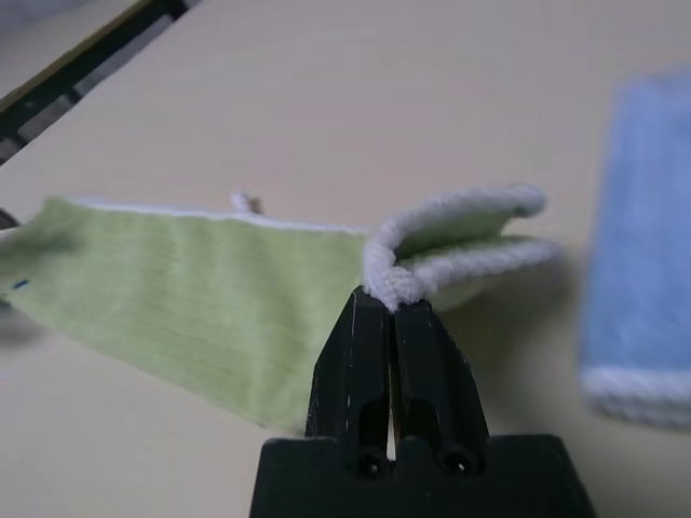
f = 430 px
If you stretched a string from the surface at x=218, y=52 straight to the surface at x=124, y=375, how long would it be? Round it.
approx. 60 cm
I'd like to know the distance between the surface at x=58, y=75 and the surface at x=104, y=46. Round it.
approx. 17 cm
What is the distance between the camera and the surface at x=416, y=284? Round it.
approx. 11 cm
